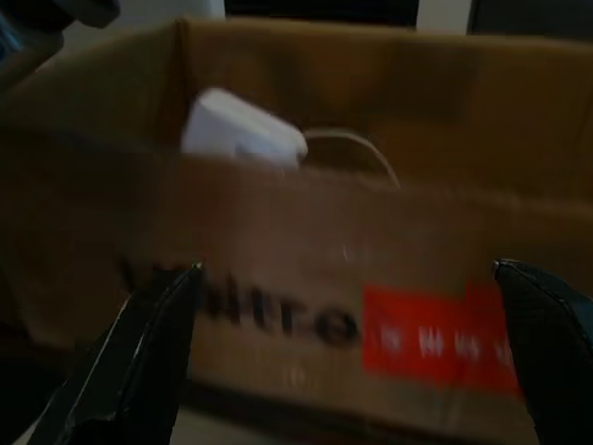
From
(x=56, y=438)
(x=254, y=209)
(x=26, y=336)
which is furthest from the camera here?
(x=26, y=336)

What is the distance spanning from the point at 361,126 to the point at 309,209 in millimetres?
304

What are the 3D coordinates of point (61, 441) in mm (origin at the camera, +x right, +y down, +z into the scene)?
(-30, 28, 66)

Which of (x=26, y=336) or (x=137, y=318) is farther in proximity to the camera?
(x=26, y=336)

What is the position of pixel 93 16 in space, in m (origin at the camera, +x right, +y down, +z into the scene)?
(-0.100, -0.102, 0.244)

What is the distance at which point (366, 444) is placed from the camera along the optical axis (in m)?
0.272

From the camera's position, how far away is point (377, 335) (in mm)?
210

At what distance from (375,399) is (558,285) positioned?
0.524 feet

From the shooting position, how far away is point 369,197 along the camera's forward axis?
0.176m

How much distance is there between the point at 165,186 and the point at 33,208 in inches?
3.00

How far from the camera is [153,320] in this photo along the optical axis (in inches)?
3.23

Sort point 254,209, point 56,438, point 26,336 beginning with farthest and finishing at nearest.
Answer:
point 26,336 > point 254,209 > point 56,438

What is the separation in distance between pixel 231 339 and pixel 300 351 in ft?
0.115

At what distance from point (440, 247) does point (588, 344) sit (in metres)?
0.103

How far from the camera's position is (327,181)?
0.587ft

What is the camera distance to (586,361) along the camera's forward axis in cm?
7.5

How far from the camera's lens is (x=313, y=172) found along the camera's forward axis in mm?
182

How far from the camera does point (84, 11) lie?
0.785ft

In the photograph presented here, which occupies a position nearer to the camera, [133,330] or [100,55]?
[133,330]

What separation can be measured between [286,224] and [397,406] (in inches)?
4.13

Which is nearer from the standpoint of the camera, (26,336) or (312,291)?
(312,291)

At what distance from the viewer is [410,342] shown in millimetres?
207

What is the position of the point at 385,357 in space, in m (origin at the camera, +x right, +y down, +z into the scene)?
(0.039, 0.058, 0.216)
